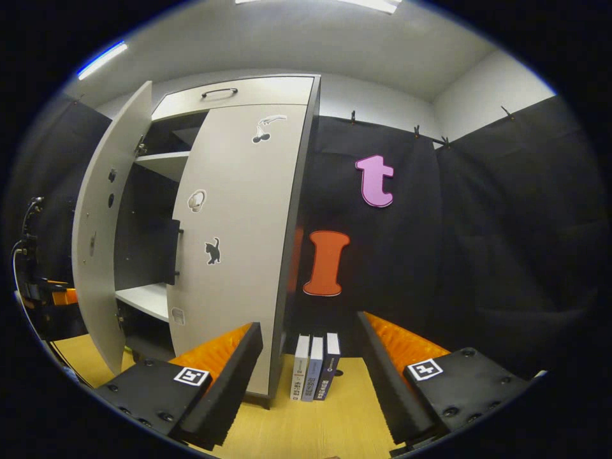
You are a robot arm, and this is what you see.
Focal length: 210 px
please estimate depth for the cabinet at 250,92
It's about 40.6 centimetres away.
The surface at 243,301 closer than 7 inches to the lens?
nope
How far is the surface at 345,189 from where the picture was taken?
97.2 centimetres from the camera.
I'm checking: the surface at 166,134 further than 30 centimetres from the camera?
yep
